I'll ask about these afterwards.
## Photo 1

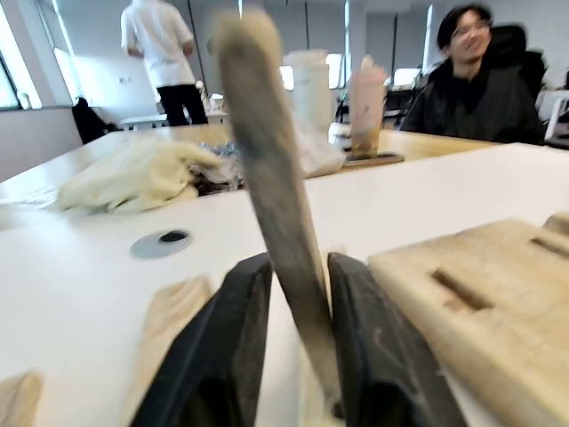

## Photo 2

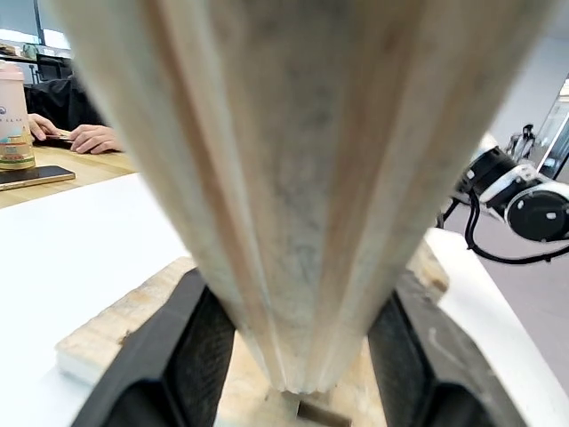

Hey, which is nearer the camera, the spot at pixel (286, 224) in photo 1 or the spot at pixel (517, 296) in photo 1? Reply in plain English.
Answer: Going with the spot at pixel (286, 224) in photo 1.
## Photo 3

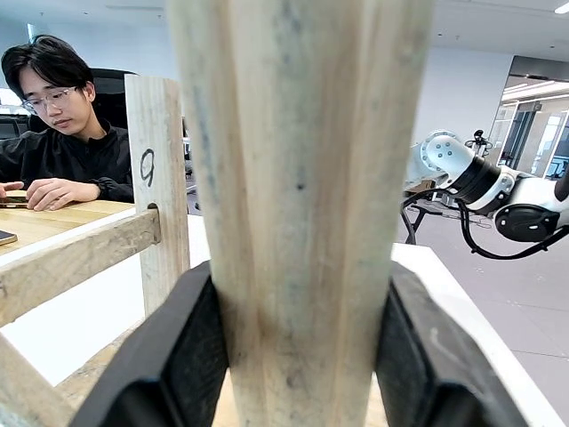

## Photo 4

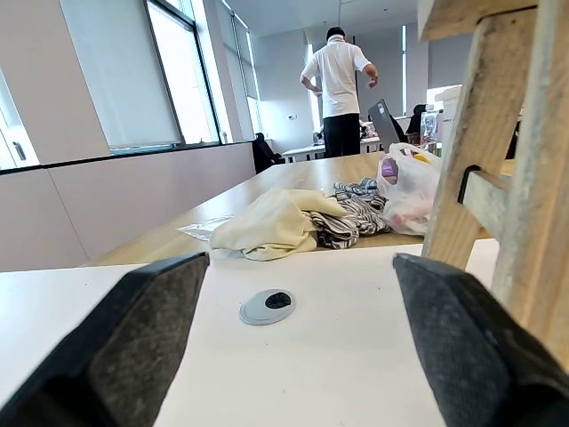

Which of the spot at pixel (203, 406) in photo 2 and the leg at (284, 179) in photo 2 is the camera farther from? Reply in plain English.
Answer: I'd go with the spot at pixel (203, 406) in photo 2.
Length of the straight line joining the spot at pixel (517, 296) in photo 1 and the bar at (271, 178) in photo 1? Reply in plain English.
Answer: Around 15.4 centimetres.
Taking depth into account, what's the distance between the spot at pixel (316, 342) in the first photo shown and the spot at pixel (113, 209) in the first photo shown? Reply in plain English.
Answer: My estimate is 37.1 centimetres.
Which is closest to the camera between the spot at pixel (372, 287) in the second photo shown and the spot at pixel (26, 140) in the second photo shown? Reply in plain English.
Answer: The spot at pixel (372, 287) in the second photo shown is closer.
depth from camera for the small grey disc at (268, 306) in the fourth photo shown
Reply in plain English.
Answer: Close to 28.1 centimetres.
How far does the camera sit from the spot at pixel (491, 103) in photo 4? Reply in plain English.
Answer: Close to 11.6 centimetres.
